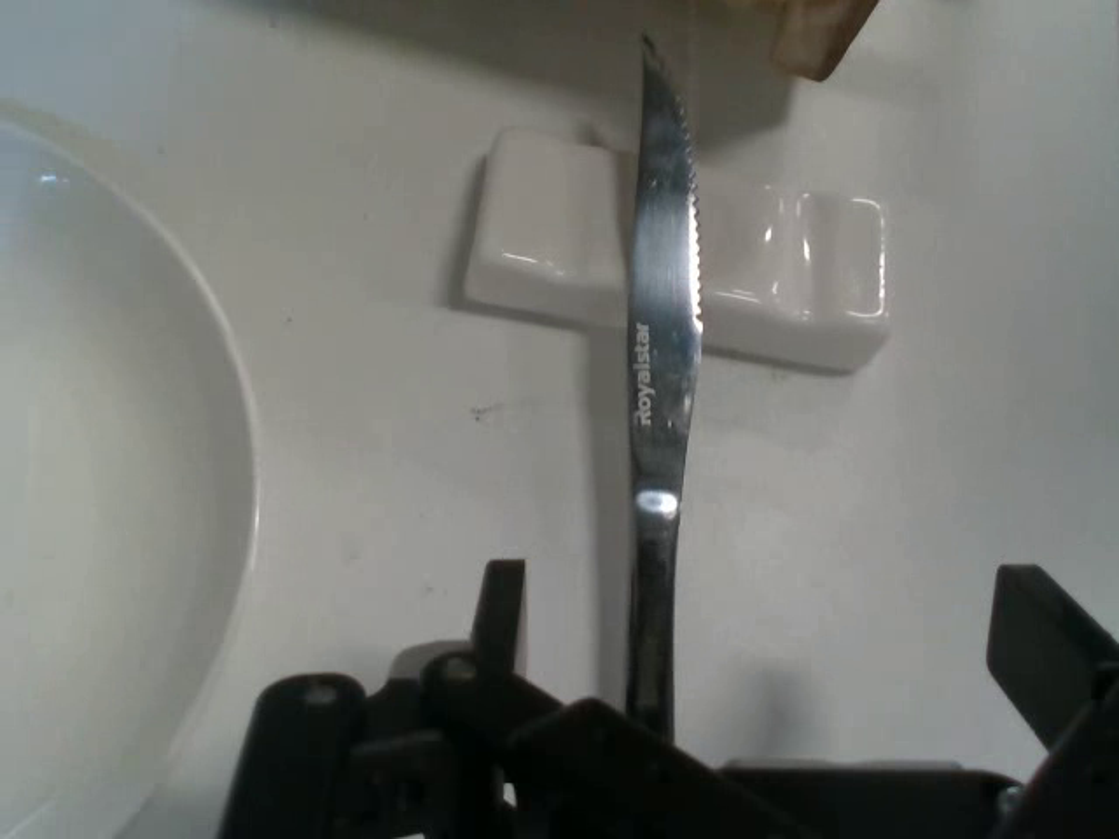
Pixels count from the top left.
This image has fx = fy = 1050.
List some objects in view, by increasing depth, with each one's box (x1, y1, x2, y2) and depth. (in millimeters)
1. white plate: [0, 126, 255, 839]; 233 mm
2. silver steak knife: [626, 38, 701, 739]; 249 mm

